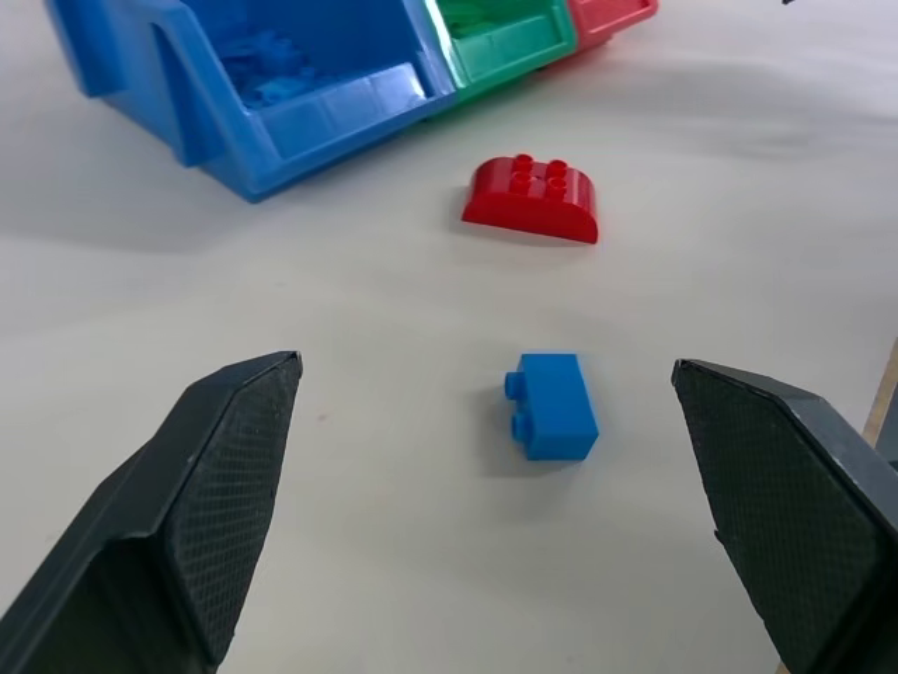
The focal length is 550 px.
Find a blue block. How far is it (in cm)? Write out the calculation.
Location: (553, 421)
Edges: (542, 354), (560, 459)
Span in the image = √((560 − 542)² + (459 − 354)²) = 107 px
Real span ≈ 3.4 cm
Distance = focal length × real span ÷ span in the image = 550 × 3.4 ÷ 107 = 17.5 cm
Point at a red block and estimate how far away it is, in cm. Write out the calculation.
Location: (519, 193)
Edges: (471, 183), (596, 205)
Span in the image = √((596 − 471)² + (205 − 183)²) = 127 px
Real span ≈ 5.8 cm
Distance = focal length × real span ÷ span in the image = 550 × 5.8 ÷ 127 = 25.1 cm
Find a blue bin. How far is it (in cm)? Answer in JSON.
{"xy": [263, 91], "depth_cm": 24.6}
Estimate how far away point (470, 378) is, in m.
0.190
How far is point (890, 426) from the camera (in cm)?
18.6
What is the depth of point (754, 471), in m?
0.077
